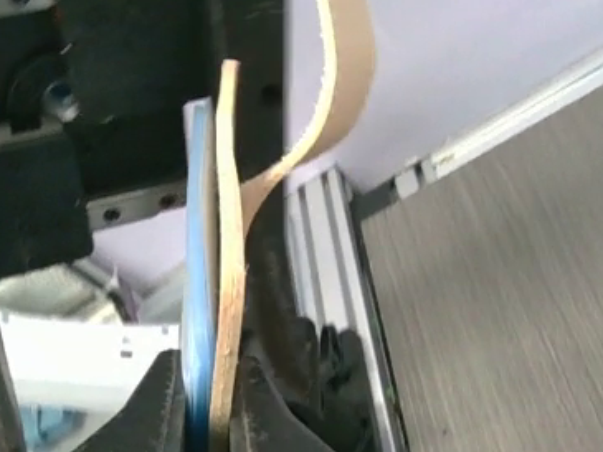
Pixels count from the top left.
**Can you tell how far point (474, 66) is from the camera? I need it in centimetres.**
71.0 centimetres

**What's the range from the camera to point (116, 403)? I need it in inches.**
18.2 inches

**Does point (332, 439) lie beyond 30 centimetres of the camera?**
Yes

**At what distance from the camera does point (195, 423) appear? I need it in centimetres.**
11.5 centimetres

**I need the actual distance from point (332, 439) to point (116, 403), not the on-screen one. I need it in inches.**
6.5 inches

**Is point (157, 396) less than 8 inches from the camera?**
Yes

